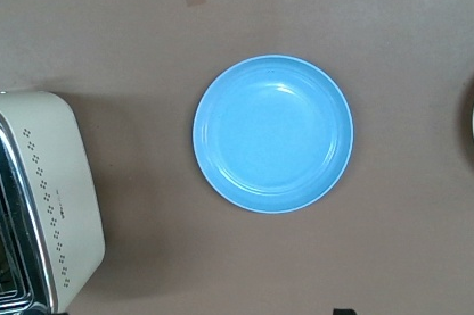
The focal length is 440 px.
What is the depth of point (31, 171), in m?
0.42
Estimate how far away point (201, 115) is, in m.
0.55
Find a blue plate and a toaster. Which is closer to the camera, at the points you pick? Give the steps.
Blue plate: at (272, 123), depth ≈ 56.4 cm
Toaster: at (2, 155), depth ≈ 39.8 cm
Depths: 39.8 < 56.4
Closer to the camera: toaster
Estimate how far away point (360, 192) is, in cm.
58.6
